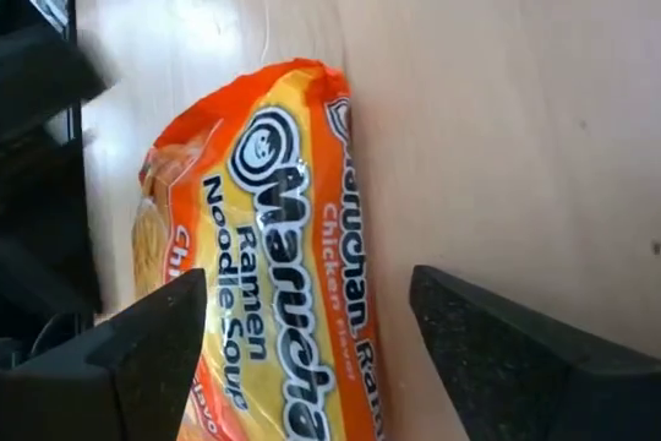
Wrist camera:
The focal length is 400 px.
[request] Fingertips: closer than 5 cm to the packet at (x=252, y=256)? Answer yes or no.
[reply] Yes.
